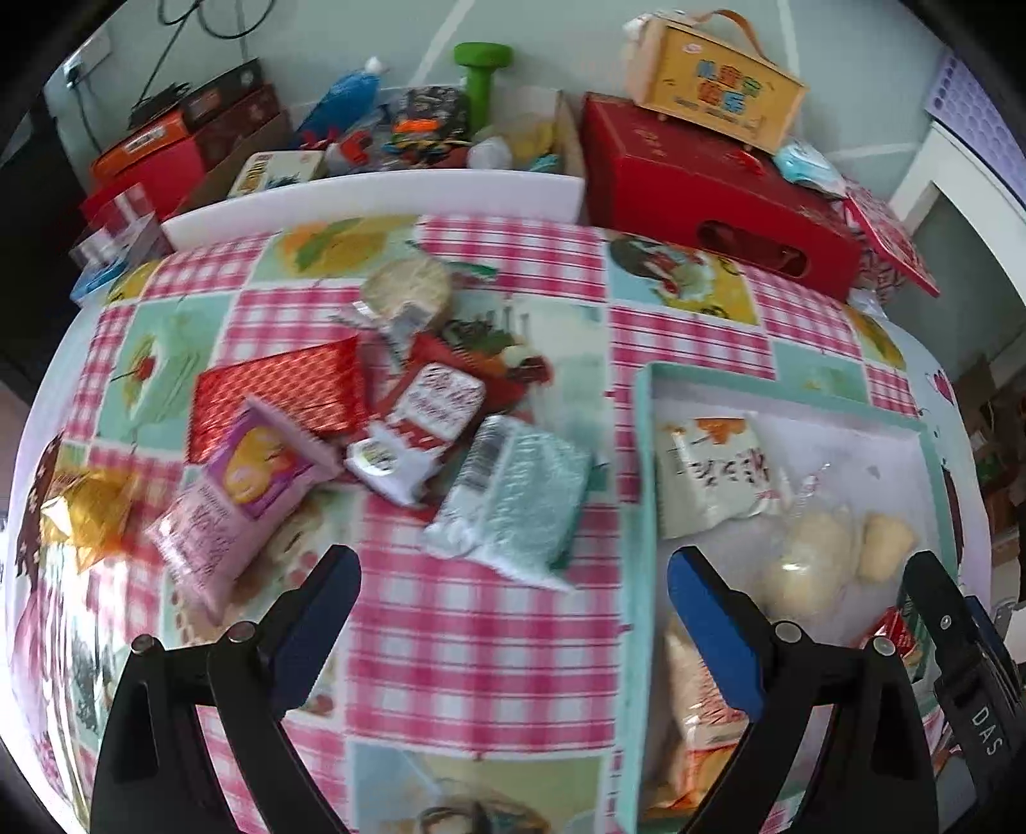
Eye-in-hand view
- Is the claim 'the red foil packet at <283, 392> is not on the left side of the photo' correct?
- No.
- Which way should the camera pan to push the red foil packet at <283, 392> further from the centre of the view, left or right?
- Right.
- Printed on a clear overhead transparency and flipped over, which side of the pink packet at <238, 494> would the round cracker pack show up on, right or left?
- Left.
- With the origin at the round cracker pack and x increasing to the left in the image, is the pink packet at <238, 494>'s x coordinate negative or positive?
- Positive.
